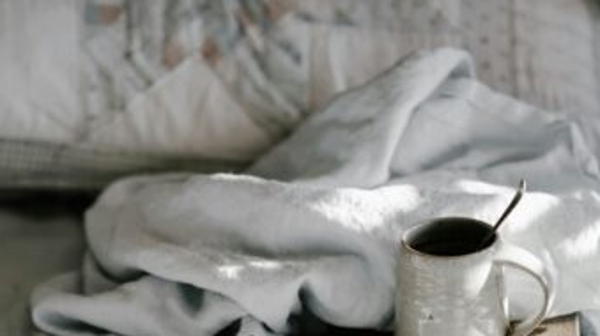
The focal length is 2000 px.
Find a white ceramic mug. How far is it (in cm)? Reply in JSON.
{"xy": [459, 294], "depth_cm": 147.4}
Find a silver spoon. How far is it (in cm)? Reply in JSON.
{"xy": [507, 213], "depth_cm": 149.8}
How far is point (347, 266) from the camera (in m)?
1.572
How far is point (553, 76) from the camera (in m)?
1.882
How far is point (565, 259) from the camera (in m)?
1.577
